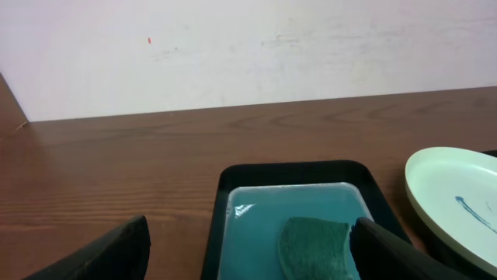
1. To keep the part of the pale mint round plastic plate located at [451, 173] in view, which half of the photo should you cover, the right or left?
Left
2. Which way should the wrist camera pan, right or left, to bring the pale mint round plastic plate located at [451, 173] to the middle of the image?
Right
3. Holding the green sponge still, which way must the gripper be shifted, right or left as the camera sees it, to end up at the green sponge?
Right
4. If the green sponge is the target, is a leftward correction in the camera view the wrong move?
Yes
